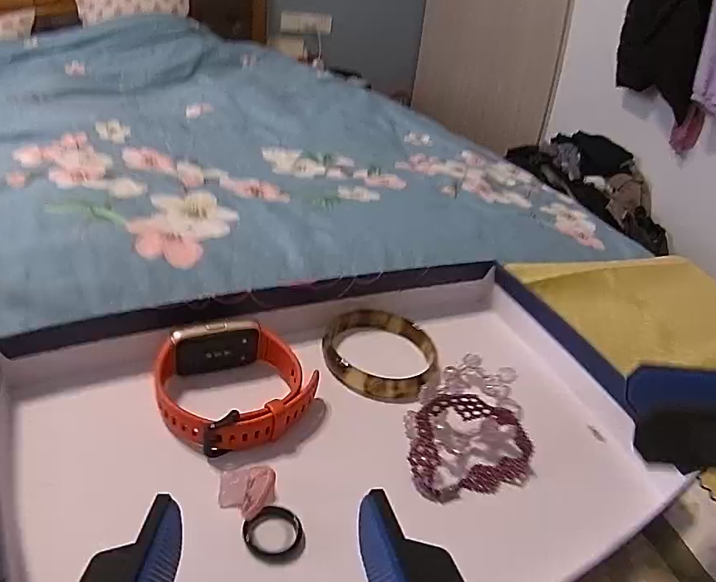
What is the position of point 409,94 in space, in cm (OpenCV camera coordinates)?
(31.5, -108.8, 268.9)

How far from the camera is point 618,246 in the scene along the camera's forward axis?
0.766 metres

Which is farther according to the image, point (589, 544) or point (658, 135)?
point (658, 135)

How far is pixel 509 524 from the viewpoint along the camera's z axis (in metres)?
0.196

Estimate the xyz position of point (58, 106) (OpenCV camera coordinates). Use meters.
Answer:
(-0.556, -0.387, 0.831)

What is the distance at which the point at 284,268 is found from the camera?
0.470 meters

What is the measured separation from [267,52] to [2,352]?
5.987 feet

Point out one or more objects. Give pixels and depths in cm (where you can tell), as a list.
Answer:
- pink charm (247, 486): 18.2 cm
- black ring (274, 531)

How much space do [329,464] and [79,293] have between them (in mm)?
284

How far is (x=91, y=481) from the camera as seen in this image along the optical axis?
17.2cm

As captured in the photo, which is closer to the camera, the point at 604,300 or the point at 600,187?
the point at 604,300

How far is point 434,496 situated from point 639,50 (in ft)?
5.735

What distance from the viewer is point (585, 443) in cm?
24.7

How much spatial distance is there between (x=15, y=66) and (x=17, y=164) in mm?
1133

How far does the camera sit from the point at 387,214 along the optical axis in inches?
25.27

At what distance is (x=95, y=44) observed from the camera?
1445 millimetres

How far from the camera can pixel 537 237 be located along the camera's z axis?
69.8 centimetres

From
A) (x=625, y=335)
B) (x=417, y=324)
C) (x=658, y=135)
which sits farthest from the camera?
(x=658, y=135)
